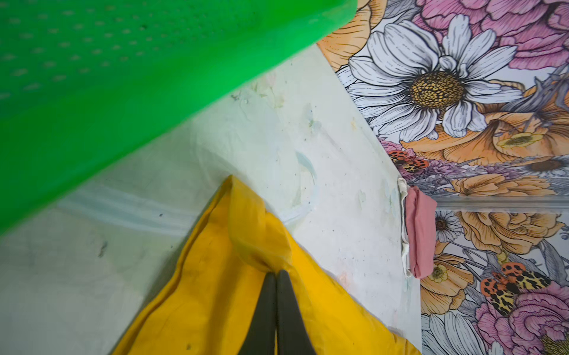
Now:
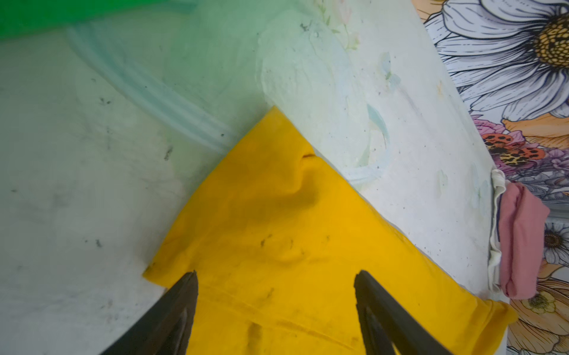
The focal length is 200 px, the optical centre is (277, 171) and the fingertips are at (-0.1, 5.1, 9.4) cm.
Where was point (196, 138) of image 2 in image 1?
[134, 226]
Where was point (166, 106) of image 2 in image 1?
[99, 203]
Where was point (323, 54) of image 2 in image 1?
[253, 117]
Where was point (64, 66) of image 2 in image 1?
out of view
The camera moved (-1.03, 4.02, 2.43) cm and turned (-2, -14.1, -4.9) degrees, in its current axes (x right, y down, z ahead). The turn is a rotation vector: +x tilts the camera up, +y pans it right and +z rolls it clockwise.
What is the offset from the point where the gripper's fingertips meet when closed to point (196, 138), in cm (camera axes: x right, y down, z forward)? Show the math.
In image 1: (134, 226)
Lens distortion: small, but non-square pixels can throw off triangulation
Depth by eye ≈ 12.3 cm
Right of the camera ≈ -5.0 cm
Down from the camera ≈ -1.8 cm
Offset = (right, down, depth) − fingertips = (-5.0, -1.8, 12.3) − (-0.1, 5.1, 9.4) = (-4.9, -6.9, 2.9) cm
Would the fingertips close on that exact spot? no
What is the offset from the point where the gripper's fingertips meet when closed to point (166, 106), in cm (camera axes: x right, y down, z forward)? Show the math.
In image 1: (99, 203)
Lens distortion: small
Corrected for the turn = (99, 203) rotated by (2, 14.1, 4.9) degrees = (172, 180)
Parallax in y = 180 − 106 = 74 px
Pixels from centre = 180 − 171 = 9 px
Depth = (focal length × move down − pixels from centre × move ahead) ÷ parallax = (200 × 4.02 − 9 × 2.43) ÷ 74 = (804 − 21.87) ÷ 74 = 782.13 ÷ 74 = 10.6 cm
Right of the camera ≈ -5.9 cm
Down from the camera ≈ -3.2 cm
Offset = (right, down, depth) − fingertips = (-5.9, -3.2, 10.6) − (-0.1, 5.1, 9.4) = (-5.8, -8.3, 1.2) cm
Would the fingertips close on that exact spot? no
